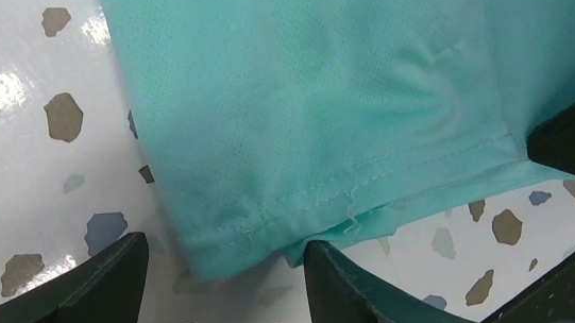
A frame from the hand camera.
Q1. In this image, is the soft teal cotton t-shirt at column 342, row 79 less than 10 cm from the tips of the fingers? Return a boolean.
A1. True

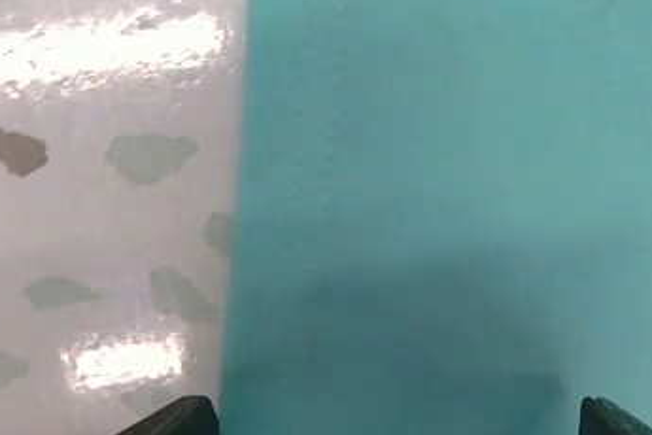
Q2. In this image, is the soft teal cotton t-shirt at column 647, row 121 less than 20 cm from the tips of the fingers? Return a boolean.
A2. True

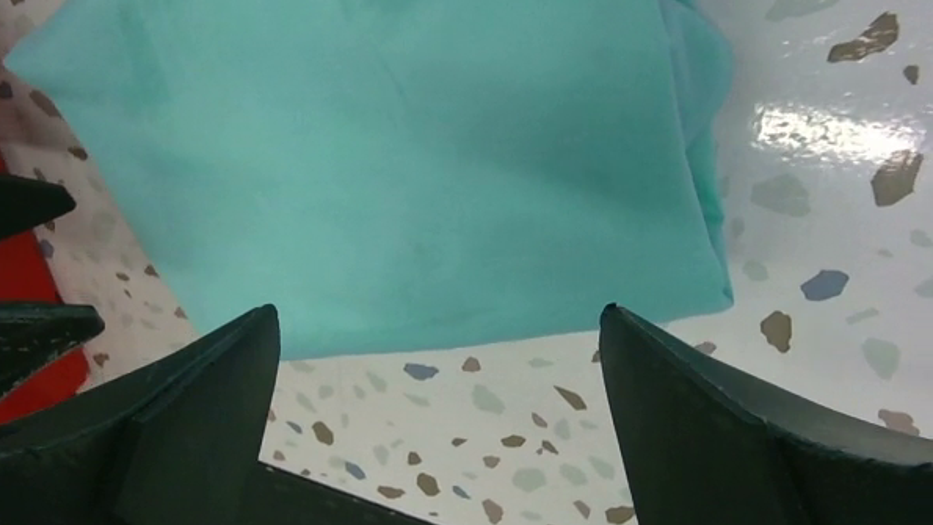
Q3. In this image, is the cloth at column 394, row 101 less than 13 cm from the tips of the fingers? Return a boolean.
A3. True

